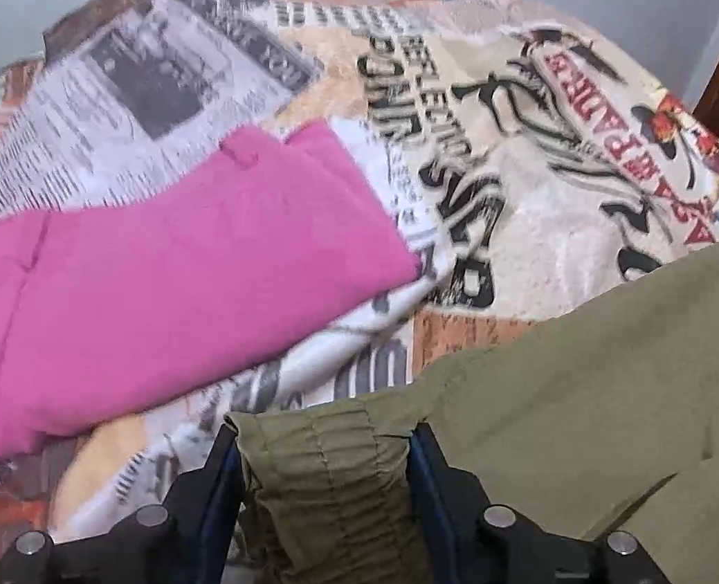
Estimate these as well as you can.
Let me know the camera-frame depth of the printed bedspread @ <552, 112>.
about 32.3cm
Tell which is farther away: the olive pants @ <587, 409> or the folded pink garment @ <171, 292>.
the folded pink garment
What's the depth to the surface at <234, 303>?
about 16.5cm
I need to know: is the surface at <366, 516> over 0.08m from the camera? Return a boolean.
true
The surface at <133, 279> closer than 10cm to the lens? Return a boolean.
false
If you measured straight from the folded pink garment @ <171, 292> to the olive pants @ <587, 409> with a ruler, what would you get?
about 18.1cm
